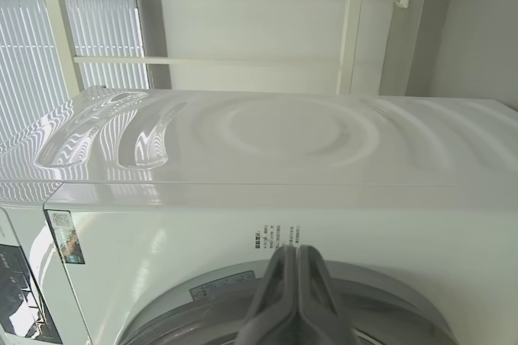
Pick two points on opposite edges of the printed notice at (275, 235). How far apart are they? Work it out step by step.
Real span ≈ 4.6 cm
Endpoints: (254, 237), (300, 234)
Span in the image = √((300 - 254)² + (237 - 234)²) = 46 px
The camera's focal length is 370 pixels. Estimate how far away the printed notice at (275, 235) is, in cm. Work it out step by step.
Depth = focal length · real span / span in the image = 370 · 4.6 / 46 = 37.0 cm
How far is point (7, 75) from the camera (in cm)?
110.7
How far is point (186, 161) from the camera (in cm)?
42.8
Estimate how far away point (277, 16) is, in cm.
102.3
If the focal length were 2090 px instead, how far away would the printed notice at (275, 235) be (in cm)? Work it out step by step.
Depth = focal length · real span / span in the image = 2090 · 4.6 / 46 = 209.0 cm
